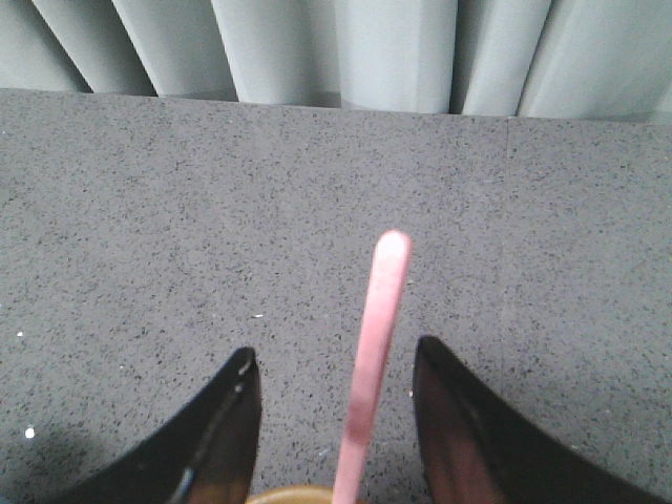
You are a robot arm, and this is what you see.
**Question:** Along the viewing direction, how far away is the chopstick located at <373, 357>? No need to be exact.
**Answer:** ~13 cm

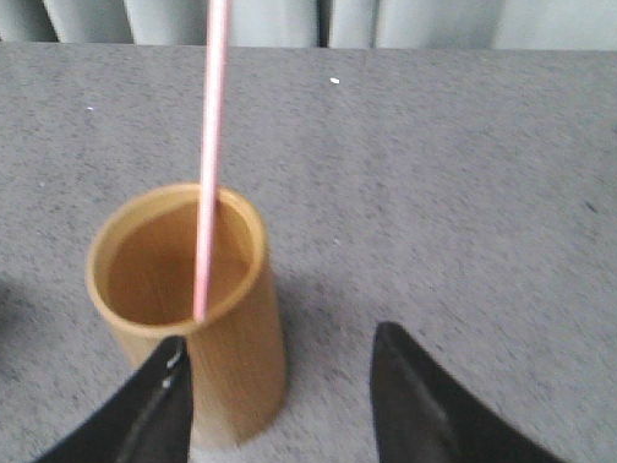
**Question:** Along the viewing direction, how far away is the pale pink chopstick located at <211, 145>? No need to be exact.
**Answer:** ~27 cm

